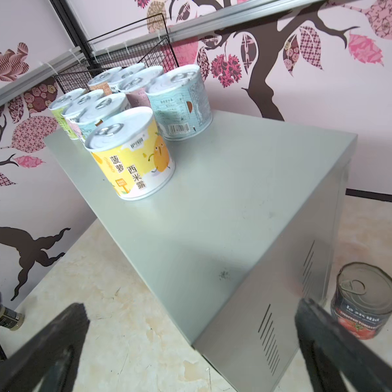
The left/right displacement of the dark-labelled taller can at 364,302 relative to the tool tip is 25 centimetres right.
